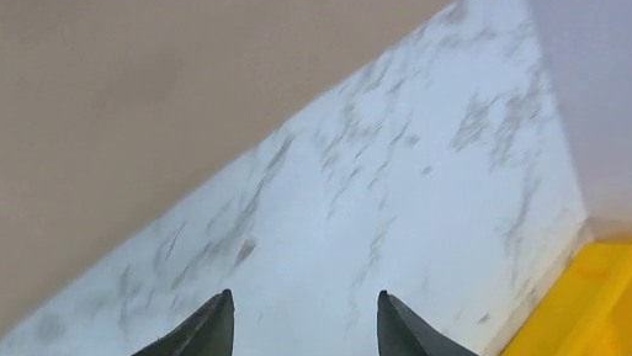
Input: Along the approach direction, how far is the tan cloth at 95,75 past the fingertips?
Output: 12.3 centimeters
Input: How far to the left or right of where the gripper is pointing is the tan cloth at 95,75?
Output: 9.8 centimeters left
